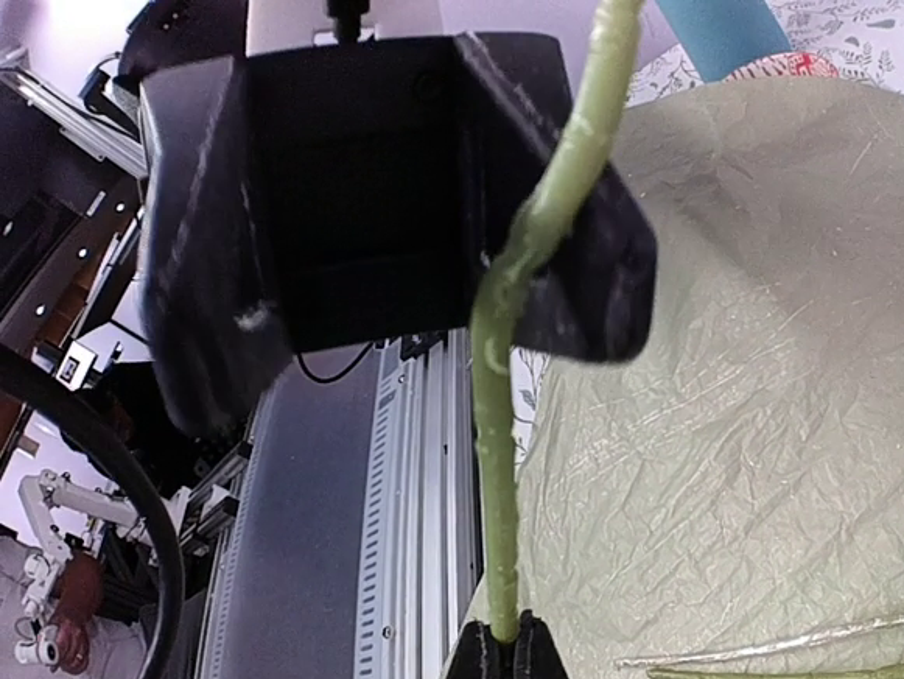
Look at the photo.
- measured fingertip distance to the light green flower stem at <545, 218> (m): 0.077
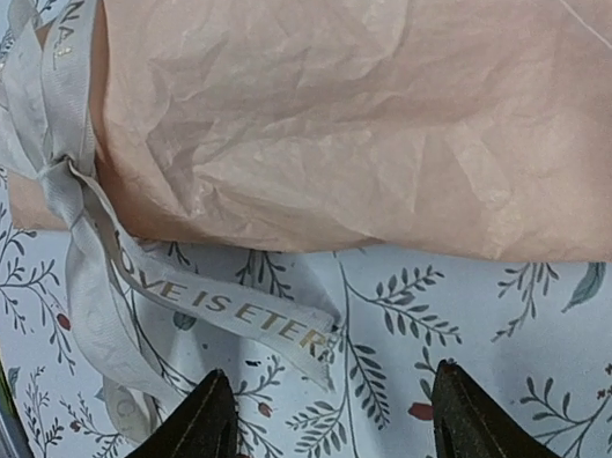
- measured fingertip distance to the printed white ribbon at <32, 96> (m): 0.137
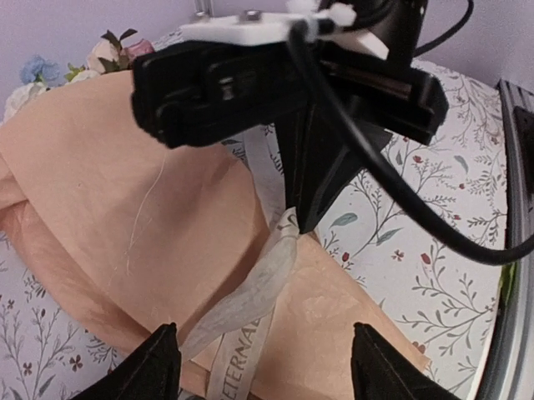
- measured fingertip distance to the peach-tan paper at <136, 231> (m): 0.124
